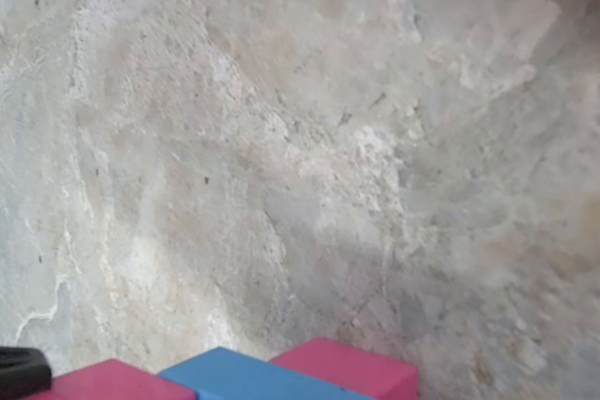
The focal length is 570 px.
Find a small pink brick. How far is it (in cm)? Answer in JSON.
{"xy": [383, 379], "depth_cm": 12.8}
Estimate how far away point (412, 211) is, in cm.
12.8
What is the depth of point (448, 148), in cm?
12.0
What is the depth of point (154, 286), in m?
0.191
